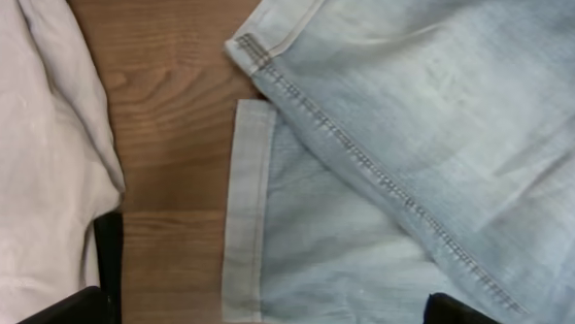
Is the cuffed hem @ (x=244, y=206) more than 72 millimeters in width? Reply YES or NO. NO.
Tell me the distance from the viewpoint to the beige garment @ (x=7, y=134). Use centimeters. 26.0 centimeters.
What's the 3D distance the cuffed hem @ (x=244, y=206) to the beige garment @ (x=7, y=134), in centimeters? 19.7 centimeters.
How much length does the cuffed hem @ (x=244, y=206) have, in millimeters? 206 millimeters.
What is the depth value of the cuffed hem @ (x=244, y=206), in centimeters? 30.3 centimeters.
